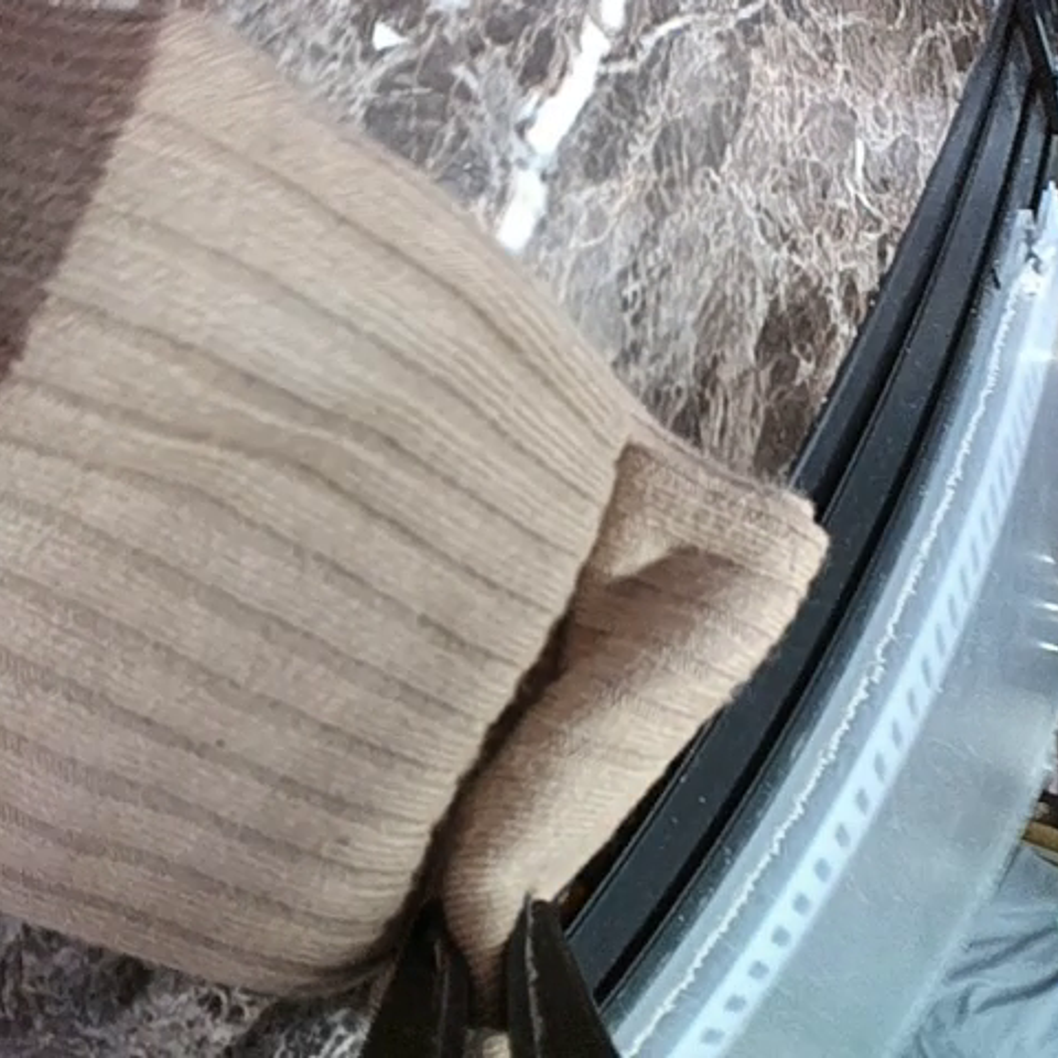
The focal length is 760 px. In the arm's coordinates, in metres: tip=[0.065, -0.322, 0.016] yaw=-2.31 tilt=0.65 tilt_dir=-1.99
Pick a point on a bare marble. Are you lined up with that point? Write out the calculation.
Bare marble: pixel (699, 166)
Spot straight below the gripper: (440, 888)
Error right in the picture ≈ 0.051 m
Error up in the picture ≈ 0.102 m
Picture right, in the arm's axes = (cos(yaw), sin(yaw)) = (cos(-2.31), sin(-2.31)) = (-0.674, -0.739)
Picture up, in the arm's axes = (-sin(yaw), cos(yaw)) = (0.739, -0.674)
Move = error right · picture right + error up · picture up = 0.051 · (-0.674, -0.739) + 0.102 · (0.739, -0.674) = (0.041, -0.106) m
Goal = tip + move = (0.065, -0.322) + (0.041, -0.106) = (0.106, -0.428) m
Distance to move = √(0.041² + (-0.106)²) = 0.114 m
Lined up (within 0.02 m)? 0.114 ≥ 0.02, so no
